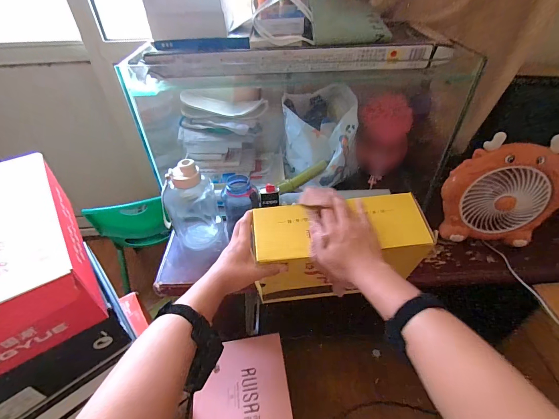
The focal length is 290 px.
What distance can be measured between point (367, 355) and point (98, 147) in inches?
49.77

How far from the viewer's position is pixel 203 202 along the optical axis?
0.759 metres

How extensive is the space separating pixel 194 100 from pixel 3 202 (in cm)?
60.5

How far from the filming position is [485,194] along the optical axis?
69.6 cm

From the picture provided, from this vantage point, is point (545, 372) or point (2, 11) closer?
point (545, 372)

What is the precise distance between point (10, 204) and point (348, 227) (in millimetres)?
521

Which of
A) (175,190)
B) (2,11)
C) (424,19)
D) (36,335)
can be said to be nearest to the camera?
(36,335)

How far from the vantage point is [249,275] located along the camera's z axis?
495 mm

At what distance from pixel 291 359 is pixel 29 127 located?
47.27 inches

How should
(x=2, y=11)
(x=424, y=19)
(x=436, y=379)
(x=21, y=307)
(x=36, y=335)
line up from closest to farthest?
1. (x=436, y=379)
2. (x=21, y=307)
3. (x=36, y=335)
4. (x=424, y=19)
5. (x=2, y=11)

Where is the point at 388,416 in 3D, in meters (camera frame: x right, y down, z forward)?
(0.317, 0.600, 0.853)

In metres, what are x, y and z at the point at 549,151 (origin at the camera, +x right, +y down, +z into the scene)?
(0.567, -0.123, 0.618)

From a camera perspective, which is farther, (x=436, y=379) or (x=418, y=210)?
(x=418, y=210)

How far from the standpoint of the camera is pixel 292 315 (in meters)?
0.991

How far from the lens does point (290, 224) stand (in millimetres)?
537

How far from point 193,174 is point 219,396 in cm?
57.7

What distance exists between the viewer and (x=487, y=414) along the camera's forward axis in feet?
0.812

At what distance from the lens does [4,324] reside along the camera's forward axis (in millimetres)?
335

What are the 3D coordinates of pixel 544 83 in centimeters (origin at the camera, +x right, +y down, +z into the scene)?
(76.0, -36.3, 84.4)

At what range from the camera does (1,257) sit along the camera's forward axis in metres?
0.367

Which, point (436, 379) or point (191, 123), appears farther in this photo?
point (191, 123)

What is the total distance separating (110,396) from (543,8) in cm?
107.9

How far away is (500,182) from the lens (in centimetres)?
67.4
